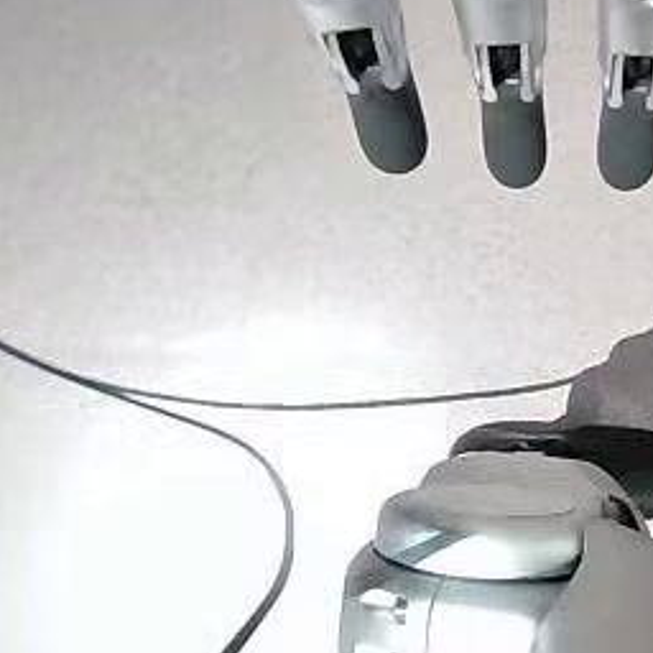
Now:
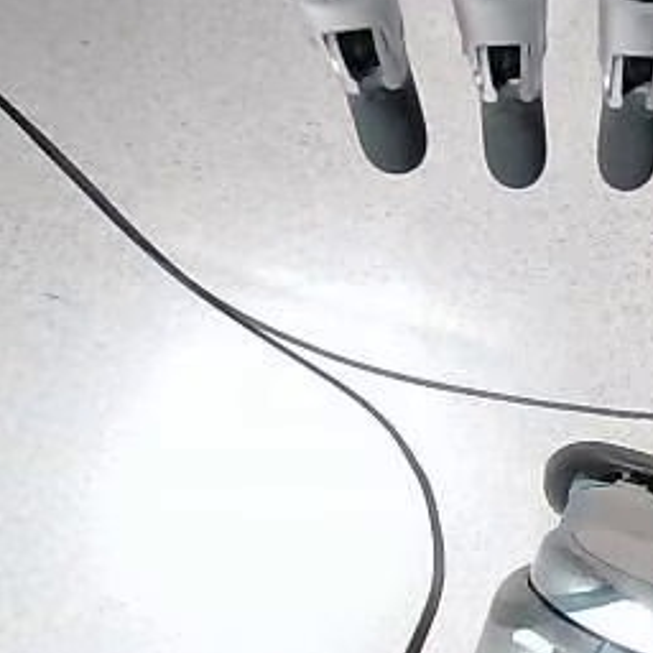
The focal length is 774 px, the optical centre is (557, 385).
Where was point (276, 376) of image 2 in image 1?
[159, 439]
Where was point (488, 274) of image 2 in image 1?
[345, 287]
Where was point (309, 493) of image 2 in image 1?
[223, 546]
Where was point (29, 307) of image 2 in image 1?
out of view
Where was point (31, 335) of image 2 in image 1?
out of view
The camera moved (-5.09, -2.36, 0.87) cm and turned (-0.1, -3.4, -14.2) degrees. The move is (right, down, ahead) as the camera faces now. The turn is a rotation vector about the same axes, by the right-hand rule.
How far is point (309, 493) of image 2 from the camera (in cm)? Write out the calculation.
Match in image 1: (223, 546)
Lens distortion: small
With the camera's turn undone = (223, 546) rotated by (0.1, 3.4, 14.2) degrees = (248, 462)
Disparity in x = 248 - 309 = -61 px
Pixels from centre = 248 - 557 = -309 px
Depth = (focal length × move right - pixels from centre × move ahead) / disparity = (774 × (-5.09) - (-309) × 0.87) / (-61) = (-3939.66 - (-268.83)) / (-61) = -3670.83 / (-61) = 60.2 cm
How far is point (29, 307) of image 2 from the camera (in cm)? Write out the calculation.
Match in image 1: out of view, so can't triangulate
Estimated depth ≈ 64.8 cm
